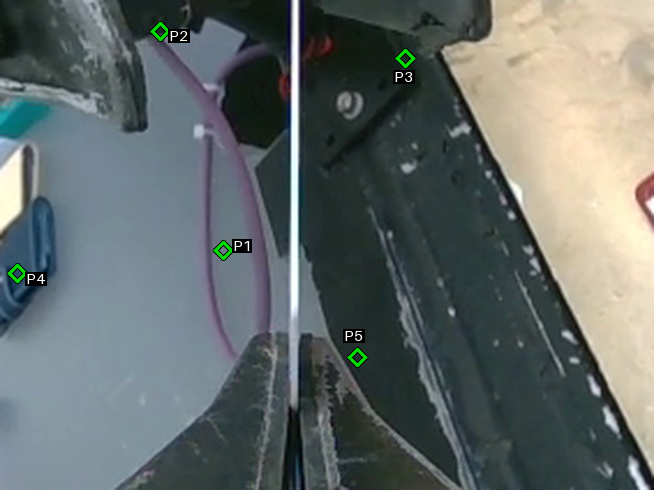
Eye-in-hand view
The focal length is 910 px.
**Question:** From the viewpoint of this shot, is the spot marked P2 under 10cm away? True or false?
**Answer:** false

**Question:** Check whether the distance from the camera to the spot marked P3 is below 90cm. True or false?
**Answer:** true

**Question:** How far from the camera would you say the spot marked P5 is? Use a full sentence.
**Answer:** The distance from the camera to the spot marked P5 is 40.1cm.

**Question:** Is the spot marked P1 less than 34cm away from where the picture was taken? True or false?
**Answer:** false

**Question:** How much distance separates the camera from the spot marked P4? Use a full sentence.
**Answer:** The scene depth at the spot marked P4 is 71.3cm.

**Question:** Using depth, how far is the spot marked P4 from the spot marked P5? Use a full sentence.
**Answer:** In the real scene, the spot marked P4 and the spot marked P5 are separated by 40.5cm, point to point.

